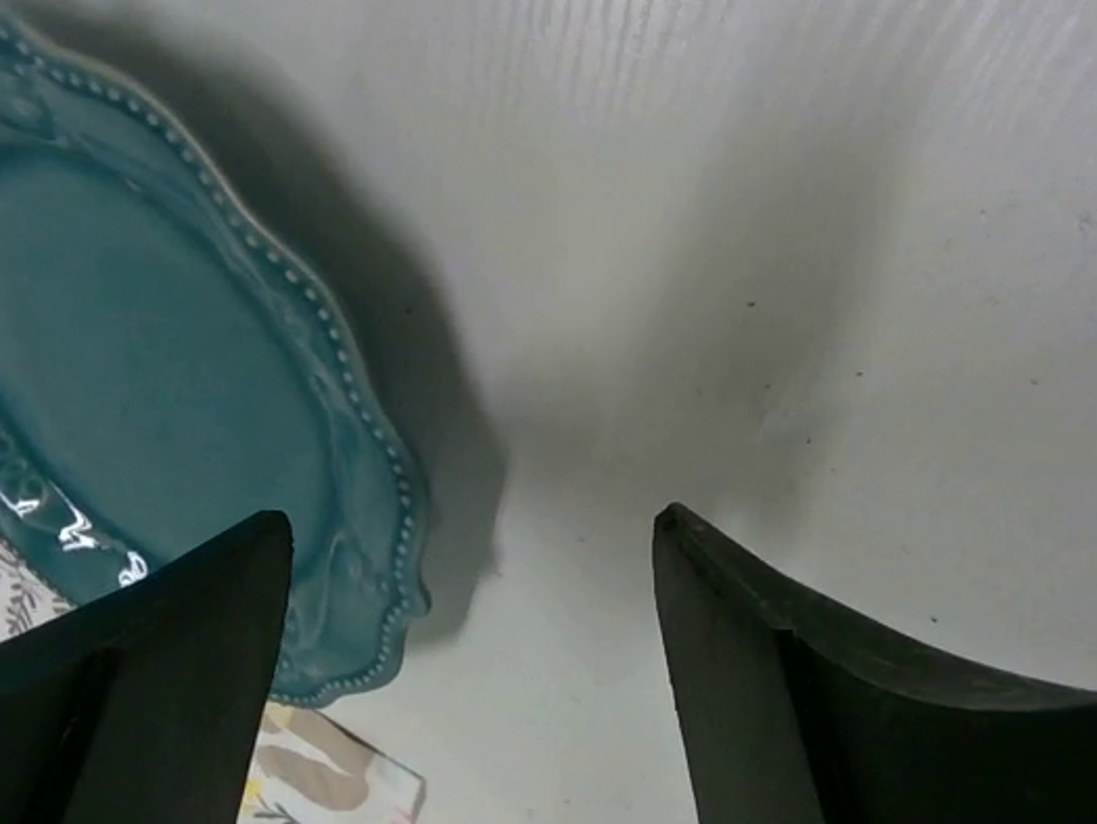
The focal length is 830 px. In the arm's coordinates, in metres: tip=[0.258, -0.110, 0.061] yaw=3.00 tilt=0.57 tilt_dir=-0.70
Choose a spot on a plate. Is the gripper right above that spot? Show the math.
Plate: at (111, 358)
Where the gripper would land: (558, 420)
Offset right in the image ≈ -0.128 m
Offset up in the image ≈ -0.011 m (measured in the arm's xy plane; from this camera angle, the point appears above the landing spot)
Image right, in the arm's axes = (cos(yaw), sin(yaw)) = (cos(3.00), sin(3.00)) = (-0.990, 0.141)
Image up, in the arm's axes = (-sin(yaw), cos(yaw)) = (-0.141, -0.990)
Move = offset right · image right + offset up · image up = -0.128 · (-0.990, 0.141) + (-0.011) · (-0.141, -0.990) = (0.128, -0.007) m
Target = tip + move = (0.258, -0.110) + (0.128, -0.007) = (0.386, -0.117) m
Length of the move = √(0.128² + (-0.007)²) = 0.128 m
Lined up (within 0.02 m)? 0.128 ≥ 0.02, so no
